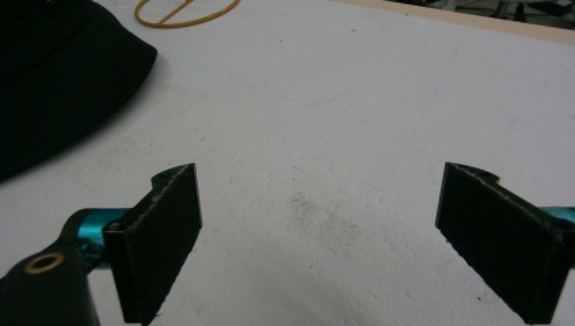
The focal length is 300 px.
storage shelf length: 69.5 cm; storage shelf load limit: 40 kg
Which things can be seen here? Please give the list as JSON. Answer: ["black hat-like fabric item", "yellowish loop", "two black gripper fingers", "white tabletop"]
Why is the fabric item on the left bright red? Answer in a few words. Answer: It isn't red; it's black.
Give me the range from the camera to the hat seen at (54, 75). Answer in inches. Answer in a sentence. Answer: Along the camera's viewing axis, the hat seen at (54, 75) is 9.7 in out.
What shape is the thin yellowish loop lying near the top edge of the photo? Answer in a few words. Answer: A rounded oval loop
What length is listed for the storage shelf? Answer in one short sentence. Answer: The storage shelf's listed length is 69.5 cm.
